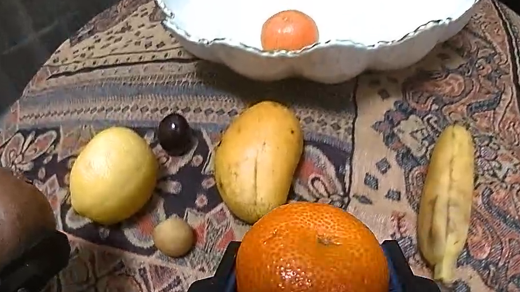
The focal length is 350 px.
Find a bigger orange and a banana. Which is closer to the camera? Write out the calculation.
Bigger orange: at (311, 269), depth ≈ 8.7 cm
Banana: at (445, 203), depth ≈ 16.4 cm
Depths: 8.7 < 16.4
Closer: bigger orange
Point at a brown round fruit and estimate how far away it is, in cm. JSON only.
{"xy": [19, 221], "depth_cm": 10.1}
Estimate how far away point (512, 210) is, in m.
0.183
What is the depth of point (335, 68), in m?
0.205
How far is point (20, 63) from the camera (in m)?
0.368
